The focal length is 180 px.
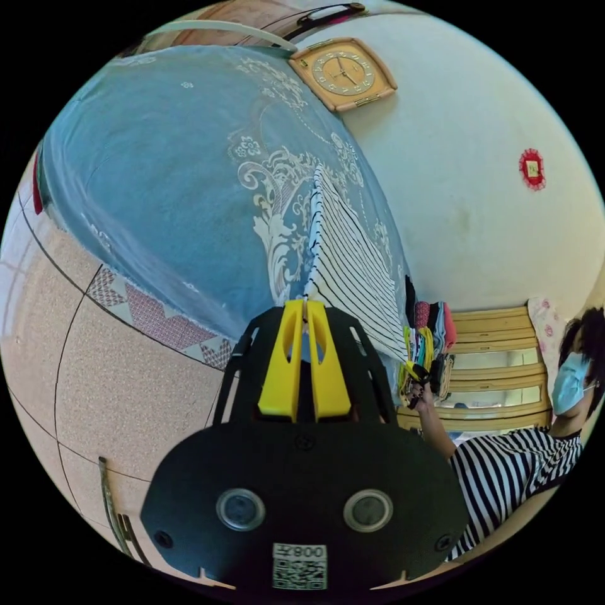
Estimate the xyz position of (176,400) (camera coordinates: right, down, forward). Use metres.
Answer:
(-0.479, 0.348, 0.494)

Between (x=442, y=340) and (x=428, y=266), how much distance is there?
24.42 inches

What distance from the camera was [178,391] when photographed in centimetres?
50.9

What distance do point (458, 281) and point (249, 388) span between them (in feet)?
5.847

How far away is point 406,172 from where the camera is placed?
0.685m

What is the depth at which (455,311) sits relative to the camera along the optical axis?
5.071 ft

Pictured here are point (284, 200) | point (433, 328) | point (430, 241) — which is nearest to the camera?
point (284, 200)

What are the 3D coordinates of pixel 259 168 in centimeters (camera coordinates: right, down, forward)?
(-6.6, -20.3, 20.6)

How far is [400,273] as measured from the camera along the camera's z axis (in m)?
0.931

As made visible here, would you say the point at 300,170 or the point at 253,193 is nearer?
the point at 253,193

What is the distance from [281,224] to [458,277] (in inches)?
64.07

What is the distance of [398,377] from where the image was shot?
76.8 centimetres

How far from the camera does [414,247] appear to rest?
1.101 meters

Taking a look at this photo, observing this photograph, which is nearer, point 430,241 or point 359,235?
point 359,235

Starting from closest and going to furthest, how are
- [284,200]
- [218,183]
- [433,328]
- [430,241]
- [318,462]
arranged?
[318,462]
[218,183]
[284,200]
[430,241]
[433,328]

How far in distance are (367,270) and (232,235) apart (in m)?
0.383

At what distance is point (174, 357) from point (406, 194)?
1381mm

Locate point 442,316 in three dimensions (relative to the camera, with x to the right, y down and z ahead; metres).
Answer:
(1.194, 0.077, 1.252)

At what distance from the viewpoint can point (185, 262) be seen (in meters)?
0.145

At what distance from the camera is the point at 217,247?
16.2 cm

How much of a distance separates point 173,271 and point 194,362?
569mm

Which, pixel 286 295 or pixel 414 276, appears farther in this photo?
pixel 414 276

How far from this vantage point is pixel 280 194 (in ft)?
0.776
